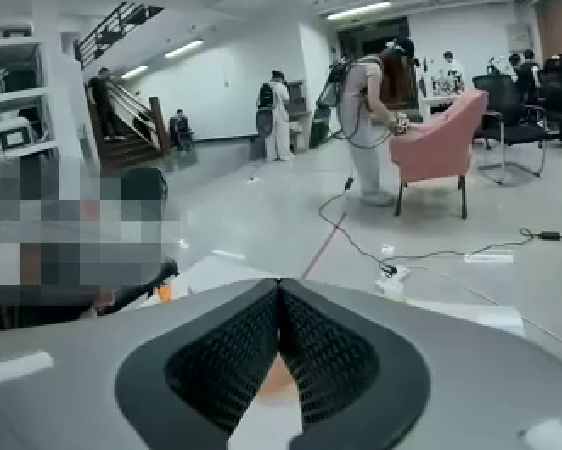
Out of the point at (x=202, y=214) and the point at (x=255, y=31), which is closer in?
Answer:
the point at (x=202, y=214)
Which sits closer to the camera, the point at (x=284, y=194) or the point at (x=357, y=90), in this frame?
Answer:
the point at (x=357, y=90)
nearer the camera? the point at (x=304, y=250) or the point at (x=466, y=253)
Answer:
the point at (x=466, y=253)
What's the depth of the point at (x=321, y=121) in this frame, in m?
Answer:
1.89 m
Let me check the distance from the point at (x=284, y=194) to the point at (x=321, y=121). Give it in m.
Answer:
1.00 m
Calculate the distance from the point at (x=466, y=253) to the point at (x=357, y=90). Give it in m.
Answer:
1.31 m
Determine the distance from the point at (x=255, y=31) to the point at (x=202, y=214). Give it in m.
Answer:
3.63 m
